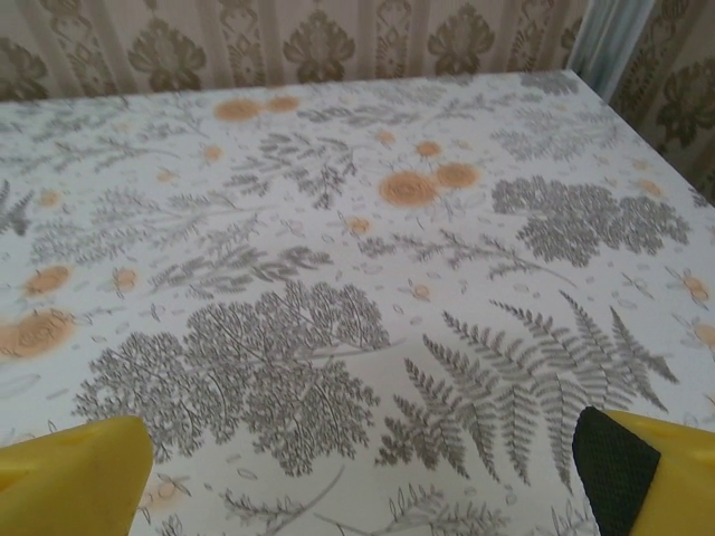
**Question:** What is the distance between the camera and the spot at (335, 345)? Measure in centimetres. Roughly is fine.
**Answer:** 23

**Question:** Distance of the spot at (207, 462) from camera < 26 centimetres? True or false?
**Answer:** true

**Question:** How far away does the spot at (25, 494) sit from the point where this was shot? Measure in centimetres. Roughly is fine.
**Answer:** 6

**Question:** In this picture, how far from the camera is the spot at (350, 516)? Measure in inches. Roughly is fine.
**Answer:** 7

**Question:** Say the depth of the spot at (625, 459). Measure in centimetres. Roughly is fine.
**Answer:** 8

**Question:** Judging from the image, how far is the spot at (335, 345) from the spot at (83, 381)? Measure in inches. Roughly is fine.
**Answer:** 5

